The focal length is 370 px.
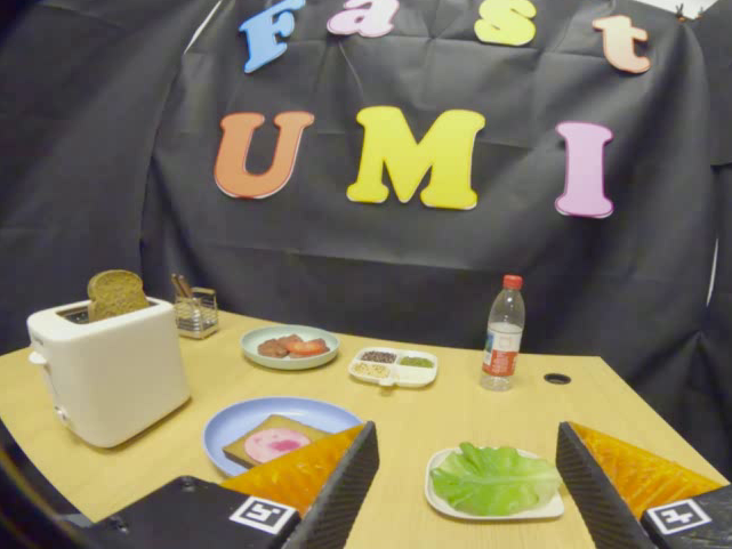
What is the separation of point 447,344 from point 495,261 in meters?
0.281

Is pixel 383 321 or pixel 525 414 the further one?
pixel 383 321

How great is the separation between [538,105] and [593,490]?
3.339 ft

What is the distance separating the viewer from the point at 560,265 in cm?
84.2

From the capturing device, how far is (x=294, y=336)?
799mm

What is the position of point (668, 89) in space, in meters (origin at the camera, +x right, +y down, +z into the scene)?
(0.793, -0.622, 0.636)

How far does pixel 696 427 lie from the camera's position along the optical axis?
593mm

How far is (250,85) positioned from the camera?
3.299ft

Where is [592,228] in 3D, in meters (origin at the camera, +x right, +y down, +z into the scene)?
(0.569, -0.136, 0.804)

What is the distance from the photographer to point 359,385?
61.2cm

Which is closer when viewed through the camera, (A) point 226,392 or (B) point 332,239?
(A) point 226,392

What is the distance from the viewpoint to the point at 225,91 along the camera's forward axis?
1013 millimetres

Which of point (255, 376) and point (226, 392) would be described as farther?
point (255, 376)

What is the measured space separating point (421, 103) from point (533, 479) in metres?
0.988

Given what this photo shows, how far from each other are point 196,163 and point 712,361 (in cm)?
162.3

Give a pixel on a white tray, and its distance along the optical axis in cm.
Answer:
(441,499), 29.7 cm

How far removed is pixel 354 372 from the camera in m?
0.640

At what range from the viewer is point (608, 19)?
665 mm
